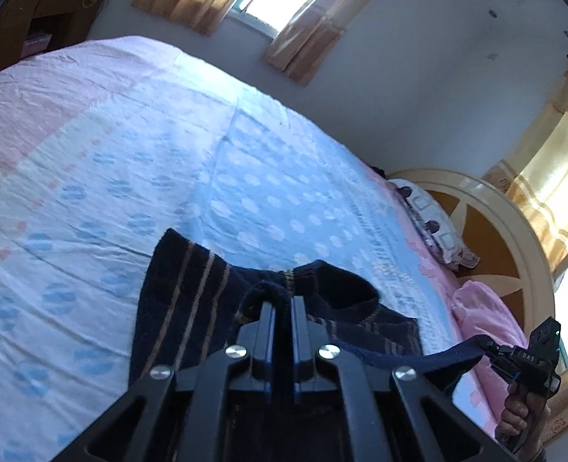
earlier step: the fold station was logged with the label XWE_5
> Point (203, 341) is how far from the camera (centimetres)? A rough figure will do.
17 cm
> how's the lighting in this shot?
it looks like soft daylight, with a bright window at the top and darker areas in the foreground.
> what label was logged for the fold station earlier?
the fold station was logged as XWE_5.
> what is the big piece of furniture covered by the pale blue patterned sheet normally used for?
sleeping or resting on
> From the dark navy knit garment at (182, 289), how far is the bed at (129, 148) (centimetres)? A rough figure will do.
23 cm
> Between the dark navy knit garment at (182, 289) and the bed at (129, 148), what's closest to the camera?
the dark navy knit garment
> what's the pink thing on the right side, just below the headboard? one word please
pillow
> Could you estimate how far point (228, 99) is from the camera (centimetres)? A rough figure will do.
63 cm
